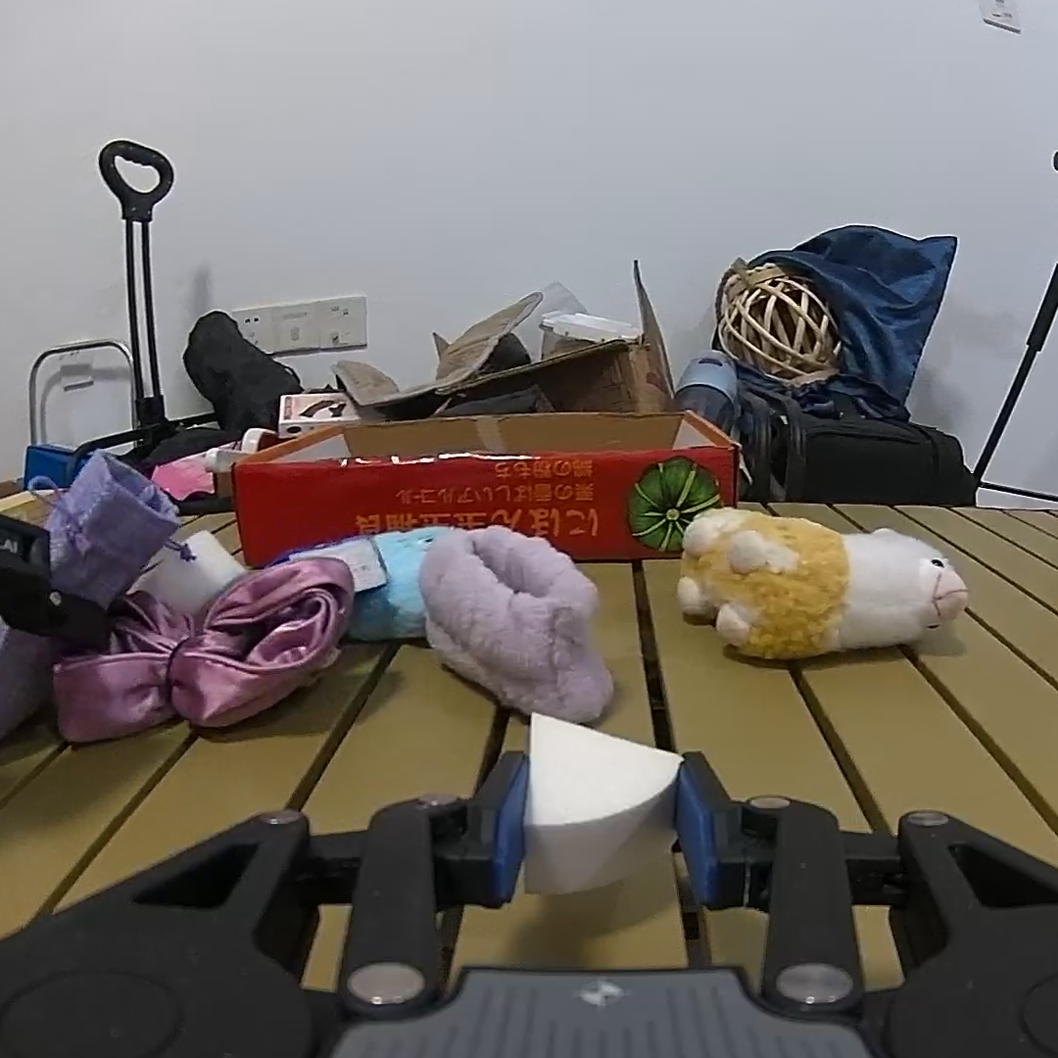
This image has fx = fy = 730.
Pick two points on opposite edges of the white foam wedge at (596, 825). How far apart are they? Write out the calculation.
Physical size ≈ 3.0 cm
Opposite edges: (590, 889), (606, 734)
Size in the image = √((606 - 590)² + (889 - 734)²) = 156 px
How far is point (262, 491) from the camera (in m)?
0.435
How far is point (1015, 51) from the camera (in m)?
0.947
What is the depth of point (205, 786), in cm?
21.5
